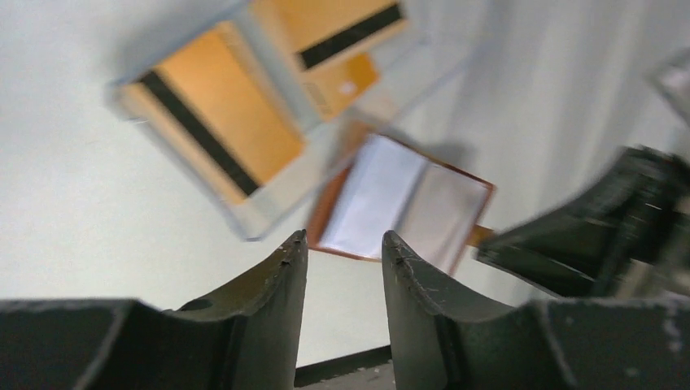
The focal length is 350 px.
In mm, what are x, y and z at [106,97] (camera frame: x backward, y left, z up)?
(-182, 126, 52)

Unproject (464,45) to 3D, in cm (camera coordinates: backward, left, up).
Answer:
(-28.6, -9.6, 12.3)

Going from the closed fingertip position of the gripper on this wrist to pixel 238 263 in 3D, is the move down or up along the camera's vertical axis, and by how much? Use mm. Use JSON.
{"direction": "down", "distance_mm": 29}

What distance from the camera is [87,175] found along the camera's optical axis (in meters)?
0.19

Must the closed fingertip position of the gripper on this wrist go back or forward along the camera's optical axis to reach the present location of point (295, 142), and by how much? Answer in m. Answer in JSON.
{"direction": "forward", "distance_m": 0.071}

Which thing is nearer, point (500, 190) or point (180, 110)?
point (180, 110)

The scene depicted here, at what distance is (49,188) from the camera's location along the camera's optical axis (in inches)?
7.14

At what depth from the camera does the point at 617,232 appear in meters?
0.21

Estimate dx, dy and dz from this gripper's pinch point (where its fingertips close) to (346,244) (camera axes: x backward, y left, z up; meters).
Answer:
(-0.133, -0.001, -0.021)

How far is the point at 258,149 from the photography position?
0.690 ft

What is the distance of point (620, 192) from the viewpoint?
204 millimetres

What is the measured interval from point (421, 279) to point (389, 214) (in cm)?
20.1

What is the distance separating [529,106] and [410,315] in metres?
0.34

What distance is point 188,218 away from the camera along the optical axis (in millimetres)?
221

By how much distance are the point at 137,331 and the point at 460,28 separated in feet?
1.00

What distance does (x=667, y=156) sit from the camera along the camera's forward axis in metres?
0.21

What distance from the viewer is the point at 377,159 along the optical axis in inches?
10.63

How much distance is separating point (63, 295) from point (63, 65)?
128 millimetres

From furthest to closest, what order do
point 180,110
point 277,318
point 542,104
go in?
point 542,104
point 180,110
point 277,318

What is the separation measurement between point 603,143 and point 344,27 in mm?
394

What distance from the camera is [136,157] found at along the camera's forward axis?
19.6cm

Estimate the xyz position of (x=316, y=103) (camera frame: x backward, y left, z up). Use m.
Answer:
(-0.236, 0.021, 0.062)

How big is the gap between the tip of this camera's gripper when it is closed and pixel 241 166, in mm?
93

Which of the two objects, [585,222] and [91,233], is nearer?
[91,233]

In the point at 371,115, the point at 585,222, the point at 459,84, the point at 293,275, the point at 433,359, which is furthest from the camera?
the point at 459,84

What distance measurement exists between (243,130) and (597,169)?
18.26 inches

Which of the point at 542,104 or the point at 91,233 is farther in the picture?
the point at 542,104
